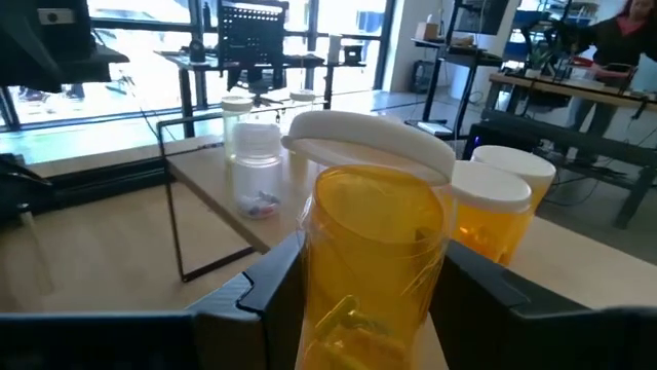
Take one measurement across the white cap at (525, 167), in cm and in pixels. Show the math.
Actual size ≈ 4.6 cm
Edges: (480, 146), (553, 180)
Apparent size = √((553 - 480)² + (180 - 146)²) = 81 px
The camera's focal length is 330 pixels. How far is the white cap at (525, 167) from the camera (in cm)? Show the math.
Distance = focal length · actual size / apparent size = 330 · 4.6 / 81 = 18.7 cm
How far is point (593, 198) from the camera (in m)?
2.80
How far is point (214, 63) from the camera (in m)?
2.13
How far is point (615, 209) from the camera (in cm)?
268.0
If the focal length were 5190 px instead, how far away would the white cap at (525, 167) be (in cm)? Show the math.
Distance = focal length · actual size / apparent size = 5190 · 4.6 / 81 = 294.7 cm
